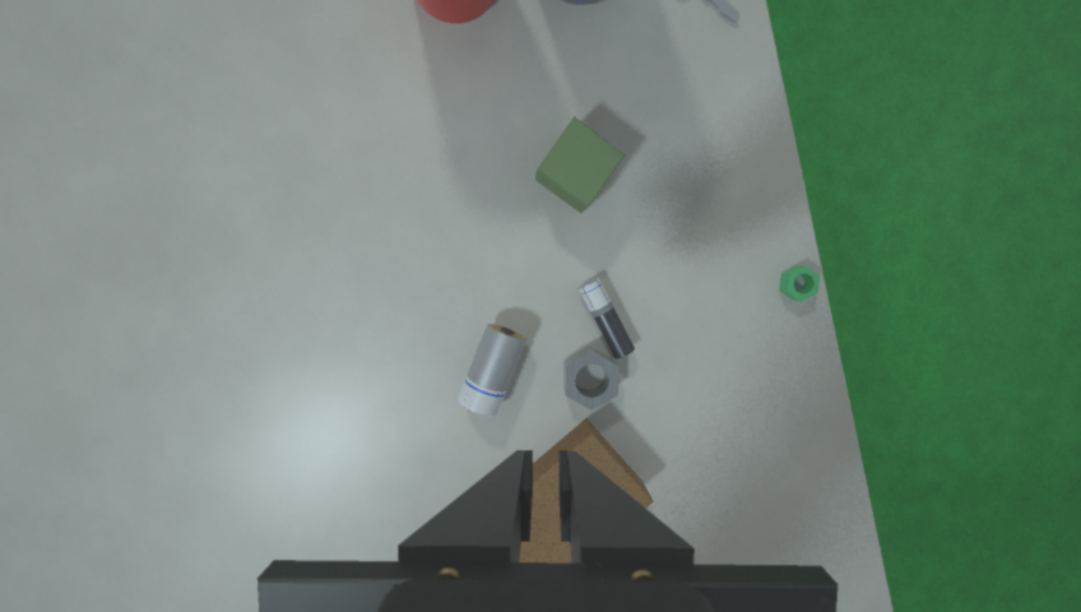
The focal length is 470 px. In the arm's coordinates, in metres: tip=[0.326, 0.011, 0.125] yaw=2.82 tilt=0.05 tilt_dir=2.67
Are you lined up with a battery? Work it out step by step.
Battery: at (491, 370)
Spot straight below the gripper: (535, 362)
Gap right in the picture: about -0.026 m
Gap up in the picture: about 0.002 m
Picture right, in the arm's axes = (cos(yaw), sin(yaw)) = (cos(2.82), sin(2.82)) = (-0.949, 0.316)
Picture up, in the arm's axes = (-sin(yaw), cos(yaw)) = (-0.316, -0.949)
Move = gap right * picture right + gap up * picture up = -0.026 * (-0.949, 0.316) + 0.002 * (-0.316, -0.949) = (0.024, -0.010) m
New position = tip + move = (0.326, 0.011) + (0.024, -0.010) = (0.350, 0.001) m
Length of the move = sqrt(0.024^2 + (-0.010)^2) = 0.026 m
Lined up (within 0.02 m)? 0.026 >= 0.02, so no
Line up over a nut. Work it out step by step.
Nut: at (595, 393)
Spot straight below the gripper: (535, 362)
Gap right in the picture: about 0.037 m
Gap up in the picture: about -0.017 m
Picture right, in the arm's axes = (cos(yaw), sin(yaw)) = (cos(2.82), sin(2.82)) = (-0.949, 0.316)
Picture up, in the arm's axes = (-sin(yaw), cos(yaw)) = (-0.316, -0.949)
Move = gap right * picture right + gap up * picture up = 0.037 * (-0.949, 0.316) + (-0.017) * (-0.316, -0.949) = (-0.030, 0.028) m
New position = tip + move = (0.326, 0.011) + (-0.030, 0.028) = (0.296, 0.039) m
Length of the move = sqrt((-0.030)^2 + 0.028^2) = 0.041 m
Lined up before moving (within 0.02 m)? 0.041 >= 0.02, so no
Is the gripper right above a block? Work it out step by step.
Block: at (578, 165)
Spot straight below the gripper: (535, 362)
Gap right in the picture: about 0.022 m
Gap up in the picture: about 0.117 m
Picture right, in the arm's axes = (cos(yaw), sin(yaw)) = (cos(2.82), sin(2.82)) = (-0.949, 0.316)
Picture up, in the arm's axes = (-sin(yaw), cos(yaw)) = (-0.316, -0.949)
Move = gap right * picture right + gap up * picture up = 0.022 * (-0.949, 0.316) + 0.117 * (-0.316, -0.949) = (-0.058, -0.104) m
New position = tip + move = (0.326, 0.011) + (-0.058, -0.104) = (0.268, -0.093) m
Length of the move = sqrt((-0.058)^2 + (-0.104)^2) = 0.119 m
Lined up (within 0.02 m)? 0.119 >= 0.02, so no
